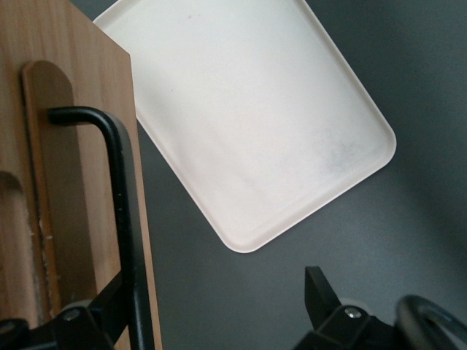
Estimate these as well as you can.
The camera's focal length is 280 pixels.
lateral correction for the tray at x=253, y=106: right by 30mm
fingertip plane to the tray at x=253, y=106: 240mm
